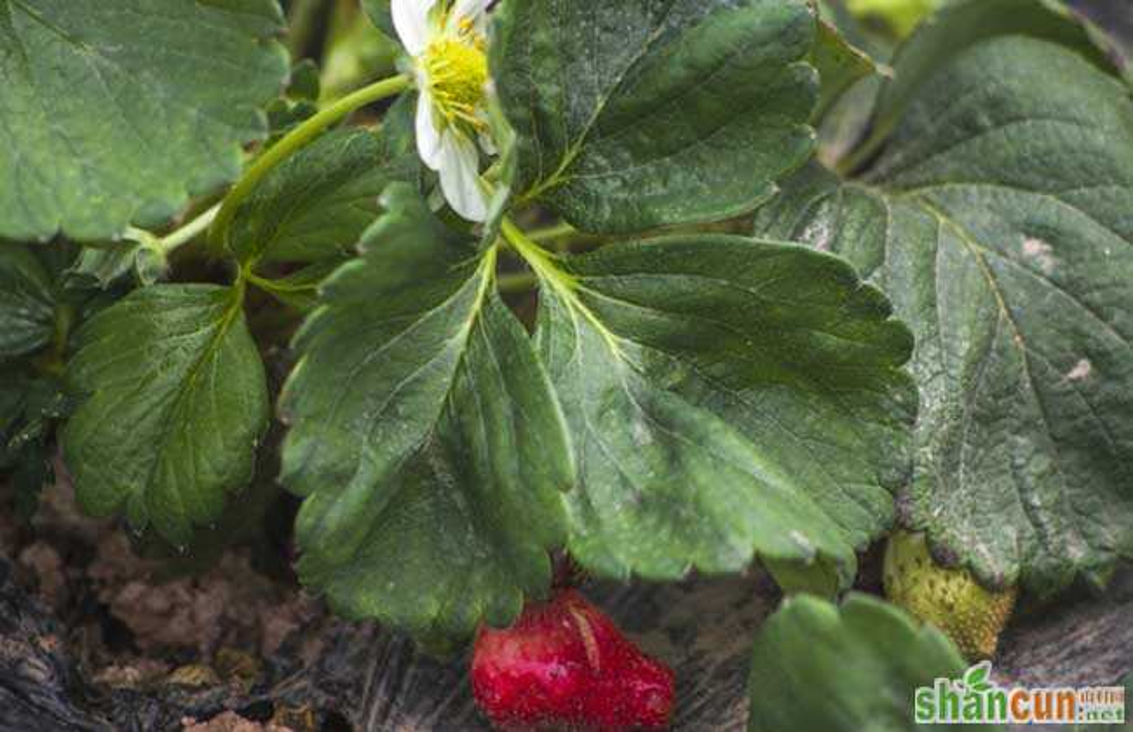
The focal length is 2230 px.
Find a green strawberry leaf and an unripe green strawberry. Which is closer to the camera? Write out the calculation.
Green strawberry leaf: at (424, 436), depth ~ 30.0 cm
Unripe green strawberry: at (945, 596), depth ~ 33.5 cm
Depths: 30.0 < 33.5
Closer: green strawberry leaf
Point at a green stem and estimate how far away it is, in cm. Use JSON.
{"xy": [295, 145], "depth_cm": 31.1}
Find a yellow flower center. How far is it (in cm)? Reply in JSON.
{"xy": [457, 77], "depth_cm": 31.4}
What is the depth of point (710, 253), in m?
0.309
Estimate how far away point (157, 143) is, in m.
0.299
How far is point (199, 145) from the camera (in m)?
0.299
